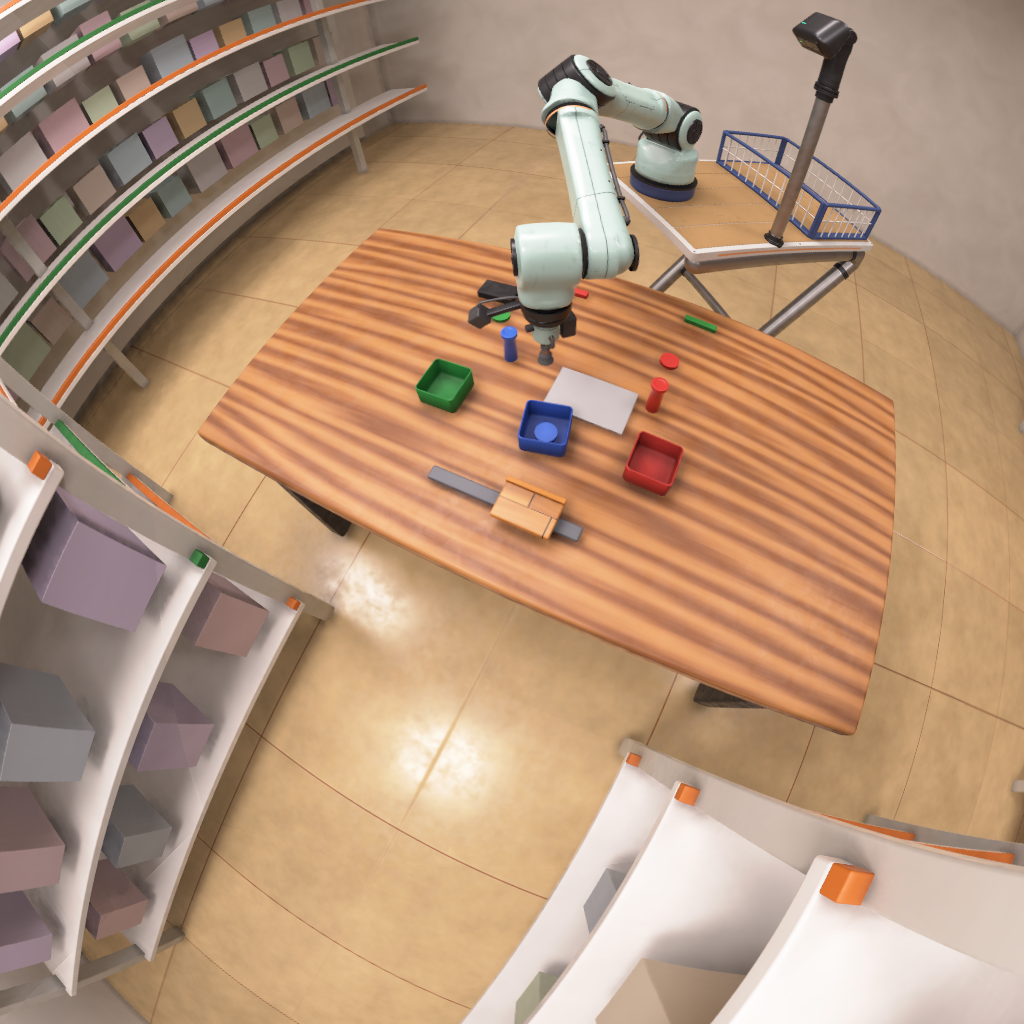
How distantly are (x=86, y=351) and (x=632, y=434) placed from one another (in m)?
2.46

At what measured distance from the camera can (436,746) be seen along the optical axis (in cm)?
133.6

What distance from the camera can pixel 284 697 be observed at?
1.41 m

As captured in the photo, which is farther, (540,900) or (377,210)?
(377,210)

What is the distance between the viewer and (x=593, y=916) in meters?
0.74

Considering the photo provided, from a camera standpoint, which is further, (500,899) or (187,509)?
(187,509)

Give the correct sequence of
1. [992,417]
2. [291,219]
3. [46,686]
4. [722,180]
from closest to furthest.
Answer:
[46,686] → [722,180] → [992,417] → [291,219]

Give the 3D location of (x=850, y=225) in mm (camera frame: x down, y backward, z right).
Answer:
(-815, -857, 963)

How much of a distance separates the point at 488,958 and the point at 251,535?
185.0cm

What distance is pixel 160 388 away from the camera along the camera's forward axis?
2.07 m

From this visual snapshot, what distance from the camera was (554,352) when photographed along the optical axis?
0.95 metres

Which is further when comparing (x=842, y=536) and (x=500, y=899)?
(x=500, y=899)

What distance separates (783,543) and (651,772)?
586mm

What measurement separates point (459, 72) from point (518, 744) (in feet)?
16.00

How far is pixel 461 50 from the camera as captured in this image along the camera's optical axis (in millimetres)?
2461

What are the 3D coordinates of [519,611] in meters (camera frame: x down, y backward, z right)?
(0.333, -1.500, 0.025)

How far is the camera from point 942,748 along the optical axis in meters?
1.11

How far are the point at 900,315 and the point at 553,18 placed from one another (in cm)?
334.8

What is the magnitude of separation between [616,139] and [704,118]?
0.80 metres

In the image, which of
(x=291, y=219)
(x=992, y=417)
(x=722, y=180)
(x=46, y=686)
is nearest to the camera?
(x=46, y=686)

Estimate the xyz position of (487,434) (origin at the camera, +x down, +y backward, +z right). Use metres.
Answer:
(-0.151, -0.876, -0.048)

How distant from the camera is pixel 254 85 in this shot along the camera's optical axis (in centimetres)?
166.7

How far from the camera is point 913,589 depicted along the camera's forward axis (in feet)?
4.59
